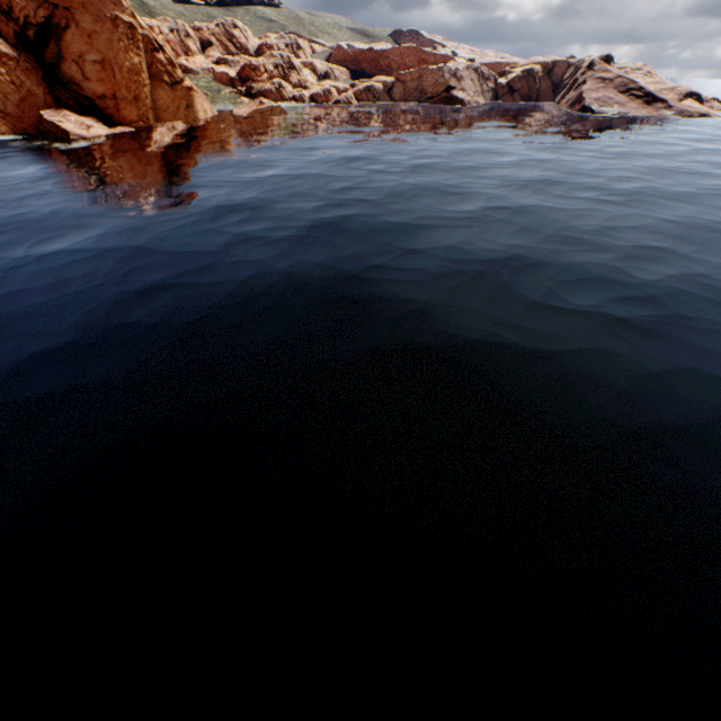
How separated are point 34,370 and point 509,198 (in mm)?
32334

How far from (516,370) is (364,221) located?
16.4 metres

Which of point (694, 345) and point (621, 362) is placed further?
point (694, 345)

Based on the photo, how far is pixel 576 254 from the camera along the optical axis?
21422 millimetres

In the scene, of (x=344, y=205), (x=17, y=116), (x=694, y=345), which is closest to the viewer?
(x=694, y=345)

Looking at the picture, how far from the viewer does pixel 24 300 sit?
53.8 ft

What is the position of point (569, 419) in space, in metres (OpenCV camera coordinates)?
(6.63, 1.88, 11.44)

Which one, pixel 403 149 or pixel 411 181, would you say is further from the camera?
pixel 403 149

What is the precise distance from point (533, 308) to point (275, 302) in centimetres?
1192

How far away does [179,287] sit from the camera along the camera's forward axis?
689 inches

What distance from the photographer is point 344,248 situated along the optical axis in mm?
21516

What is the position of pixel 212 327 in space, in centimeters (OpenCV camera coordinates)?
(-618, -139, 1504)

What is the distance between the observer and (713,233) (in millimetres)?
24453

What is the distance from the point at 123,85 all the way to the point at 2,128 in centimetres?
1669

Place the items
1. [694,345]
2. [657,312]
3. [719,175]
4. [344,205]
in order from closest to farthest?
[694,345] < [657,312] < [344,205] < [719,175]

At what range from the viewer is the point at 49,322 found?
1505 cm

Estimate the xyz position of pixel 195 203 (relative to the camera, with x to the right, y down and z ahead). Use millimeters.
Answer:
(-12583, -11981, 27484)

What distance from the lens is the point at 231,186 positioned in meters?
31.3

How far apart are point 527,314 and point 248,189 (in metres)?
25.5

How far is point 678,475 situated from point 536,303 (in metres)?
9.16

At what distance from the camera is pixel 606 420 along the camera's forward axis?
11.4 m

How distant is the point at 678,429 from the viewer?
11211 millimetres

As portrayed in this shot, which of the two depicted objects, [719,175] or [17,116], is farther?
[17,116]
